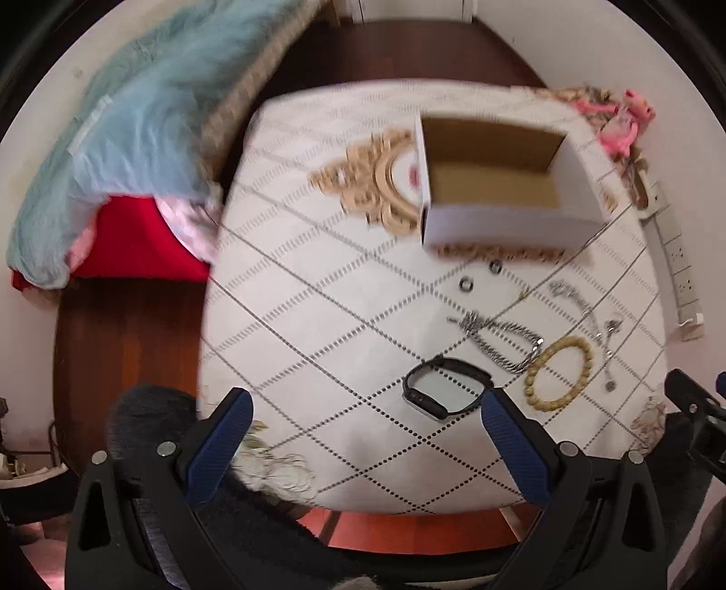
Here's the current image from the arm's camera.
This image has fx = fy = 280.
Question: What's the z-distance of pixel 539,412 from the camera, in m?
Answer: Measured from the camera, pixel 539,412 is 0.208 m away.

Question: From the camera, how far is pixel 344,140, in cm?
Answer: The z-distance from the camera to pixel 344,140 is 31.2 cm.

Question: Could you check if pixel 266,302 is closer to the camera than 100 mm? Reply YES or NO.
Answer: NO

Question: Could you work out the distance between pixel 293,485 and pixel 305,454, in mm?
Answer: The Euclidean distance from pixel 293,485 to pixel 305,454 measures 37 mm.

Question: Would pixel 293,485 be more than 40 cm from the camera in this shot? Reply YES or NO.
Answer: NO

